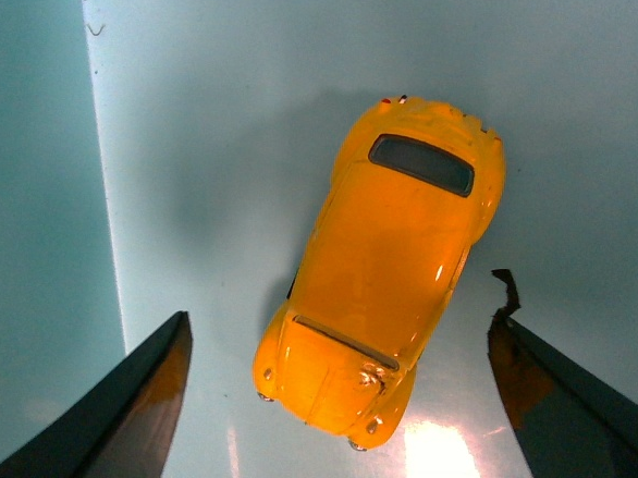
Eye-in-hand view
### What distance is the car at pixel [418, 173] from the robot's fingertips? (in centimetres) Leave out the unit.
3.8

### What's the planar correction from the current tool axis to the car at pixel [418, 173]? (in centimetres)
2.0 right, then 3.0 up

